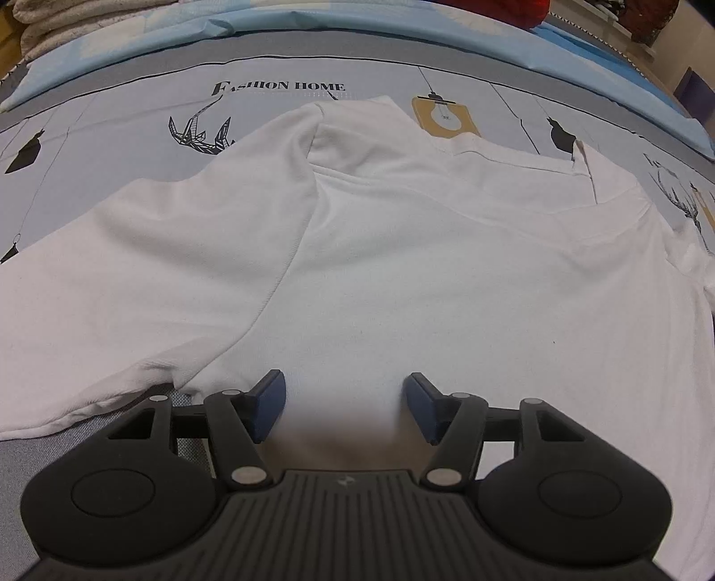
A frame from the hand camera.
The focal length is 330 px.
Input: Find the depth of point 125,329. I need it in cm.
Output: ~14.4 cm
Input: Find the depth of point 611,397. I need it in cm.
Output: ~16.6 cm
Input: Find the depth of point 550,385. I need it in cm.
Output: ~16.7 cm
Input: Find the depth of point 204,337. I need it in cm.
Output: ~15.0 cm
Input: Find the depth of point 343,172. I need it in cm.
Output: ~21.1 cm
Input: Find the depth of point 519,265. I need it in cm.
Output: ~20.4 cm
